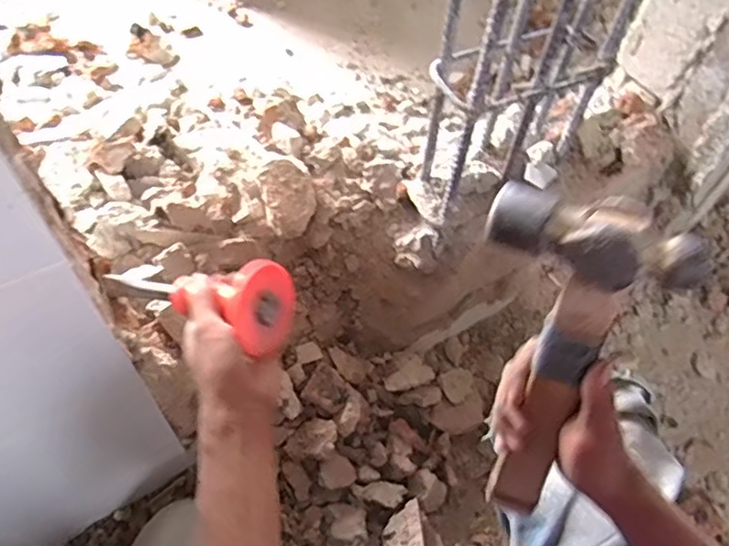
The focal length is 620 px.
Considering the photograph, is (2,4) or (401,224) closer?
(401,224)

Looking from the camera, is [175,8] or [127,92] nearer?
[127,92]

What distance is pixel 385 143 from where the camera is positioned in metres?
0.87

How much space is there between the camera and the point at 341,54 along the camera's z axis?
1.35m

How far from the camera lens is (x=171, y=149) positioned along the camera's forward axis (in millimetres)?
886

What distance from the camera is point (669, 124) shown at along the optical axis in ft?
2.78

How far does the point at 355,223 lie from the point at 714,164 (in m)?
0.47

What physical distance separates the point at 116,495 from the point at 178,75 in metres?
0.86

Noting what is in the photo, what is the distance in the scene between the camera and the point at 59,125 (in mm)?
1052

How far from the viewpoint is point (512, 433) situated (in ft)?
1.42

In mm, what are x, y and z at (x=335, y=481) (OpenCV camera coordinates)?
(-38, 268, 795)

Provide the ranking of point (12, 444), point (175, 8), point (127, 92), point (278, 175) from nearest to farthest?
point (12, 444)
point (278, 175)
point (127, 92)
point (175, 8)

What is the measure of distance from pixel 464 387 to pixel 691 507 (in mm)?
341

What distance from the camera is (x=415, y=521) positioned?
0.77 m

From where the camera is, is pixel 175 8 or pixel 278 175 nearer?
pixel 278 175

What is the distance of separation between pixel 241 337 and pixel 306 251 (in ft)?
1.02

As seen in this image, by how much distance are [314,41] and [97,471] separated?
100.9cm

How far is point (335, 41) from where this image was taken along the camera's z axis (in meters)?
1.37

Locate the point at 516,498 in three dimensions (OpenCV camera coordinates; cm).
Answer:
(12.4, 18.4, 50.4)

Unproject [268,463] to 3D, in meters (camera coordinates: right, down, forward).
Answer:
(-0.071, 0.141, 0.458)

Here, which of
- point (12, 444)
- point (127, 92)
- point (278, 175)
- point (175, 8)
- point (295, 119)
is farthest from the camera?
point (175, 8)

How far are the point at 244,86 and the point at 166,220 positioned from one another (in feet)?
1.98

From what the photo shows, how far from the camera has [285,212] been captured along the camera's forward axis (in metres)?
0.75
